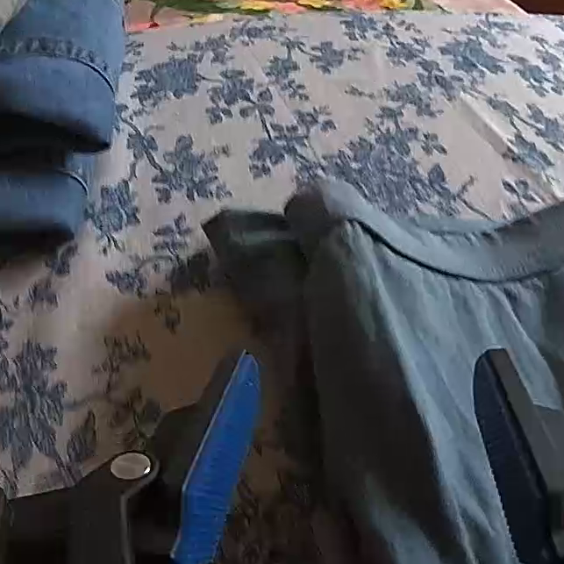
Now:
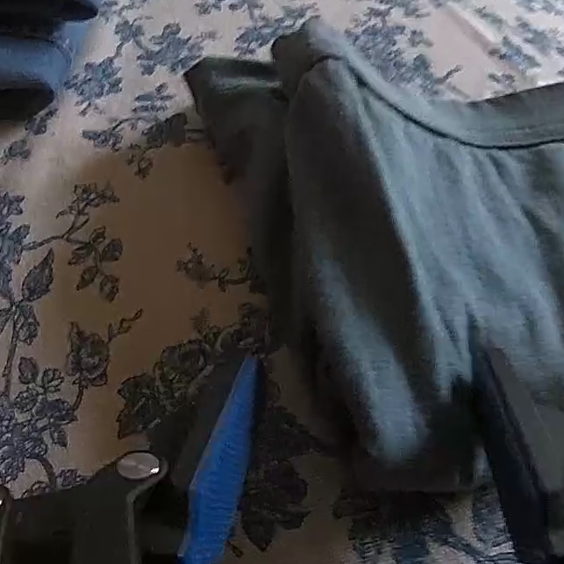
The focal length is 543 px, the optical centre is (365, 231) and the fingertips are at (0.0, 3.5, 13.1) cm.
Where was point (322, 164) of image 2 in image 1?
[344, 338]
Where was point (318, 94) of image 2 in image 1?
[336, 261]
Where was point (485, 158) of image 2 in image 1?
[500, 294]
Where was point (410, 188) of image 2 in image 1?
[430, 345]
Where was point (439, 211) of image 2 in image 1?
[460, 363]
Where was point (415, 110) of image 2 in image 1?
[431, 256]
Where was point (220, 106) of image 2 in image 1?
[242, 265]
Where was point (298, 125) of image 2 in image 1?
[318, 295]
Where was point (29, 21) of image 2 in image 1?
[41, 153]
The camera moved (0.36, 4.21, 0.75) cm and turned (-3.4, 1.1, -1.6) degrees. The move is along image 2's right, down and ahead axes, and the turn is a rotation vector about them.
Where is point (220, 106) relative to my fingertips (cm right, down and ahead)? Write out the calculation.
Same point in image 1: (242, 265)
Lens distortion: small
Without the rotation = (242, 265) rotated by (3.4, -1.1, 1.6) degrees = (231, 229)
Disparity in y = 229 - 106 = 123 px
Pixels from centre = 229 - 231 = -2 px
Depth = (focal length * move down - pixels from centre * move ahead) / disparity = (543 * 4.21 - (-2) * 0.75) / 123 = (2286.03 - (-1.5)) / 123 = 2287.53 / 123 = 18.6 cm
Right of the camera ~ -5.2 cm
Down from the camera ~ -4.5 cm
Offset = (right, down, depth) - fingertips = (-5.2, -4.5, 18.6) - (0.0, 3.5, 13.1) = (-5.2, -8.0, 5.5) cm
Between the fingers? no
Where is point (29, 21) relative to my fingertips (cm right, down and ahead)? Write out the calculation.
Same point in image 1: (41, 153)
Lens distortion: too large to triangulate
Depth ~ 18.6 cm
Right of the camera ~ -14.3 cm
Down from the camera ~ -9.0 cm
Offset = (right, down, depth) - fingertips = (-14.3, -9.0, 18.6) - (0.0, 3.5, 13.1) = (-14.3, -12.5, 5.5) cm
Between the fingers? no
